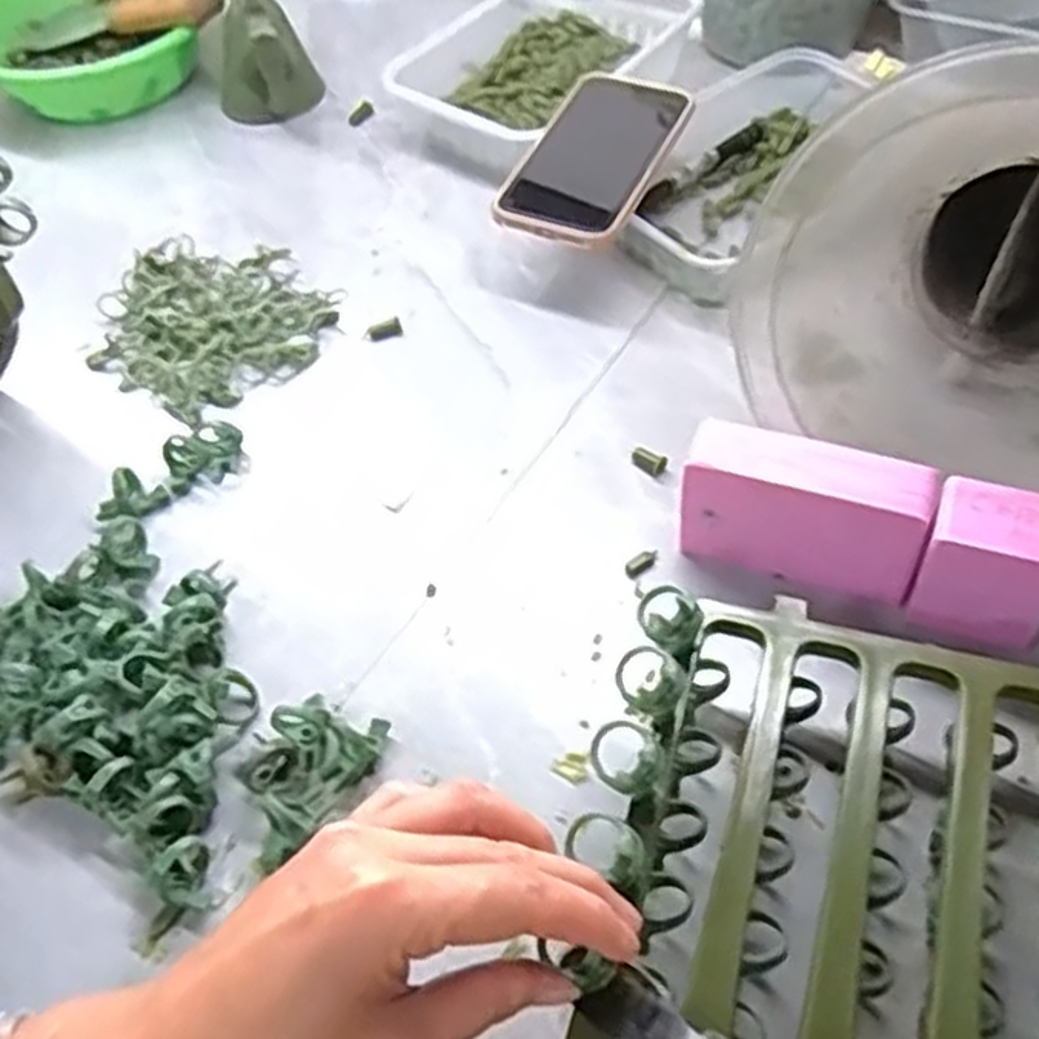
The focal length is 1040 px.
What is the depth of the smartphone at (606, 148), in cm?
63.9
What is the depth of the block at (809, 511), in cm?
48.7
